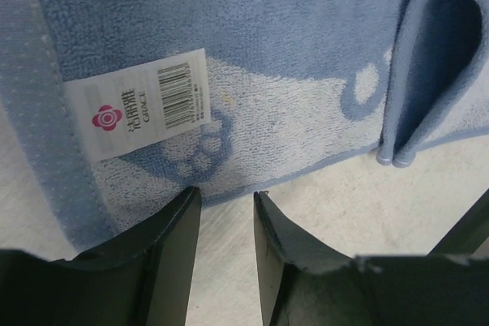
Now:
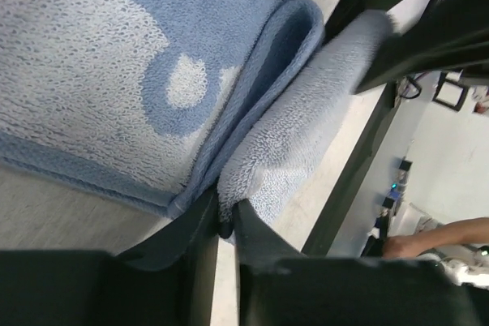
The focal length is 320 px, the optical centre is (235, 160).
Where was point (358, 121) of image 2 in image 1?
[484, 176]
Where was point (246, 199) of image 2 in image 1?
moved
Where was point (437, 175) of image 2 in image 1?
out of view
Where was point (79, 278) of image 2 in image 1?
on the gripper
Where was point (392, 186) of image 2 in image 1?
out of view
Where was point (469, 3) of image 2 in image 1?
out of view
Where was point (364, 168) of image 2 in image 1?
out of view
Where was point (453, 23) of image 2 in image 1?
out of view
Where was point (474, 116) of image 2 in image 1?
out of view
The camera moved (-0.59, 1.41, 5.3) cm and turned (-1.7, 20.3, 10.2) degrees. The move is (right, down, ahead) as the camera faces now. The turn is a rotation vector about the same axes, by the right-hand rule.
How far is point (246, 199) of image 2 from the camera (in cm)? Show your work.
Same point in image 1: it moved, so can't triangulate
Estimated depth ≈ 12.8 cm
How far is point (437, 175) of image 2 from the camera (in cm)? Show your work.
Same point in image 1: out of view, so can't triangulate
Estimated depth ≈ 225.5 cm
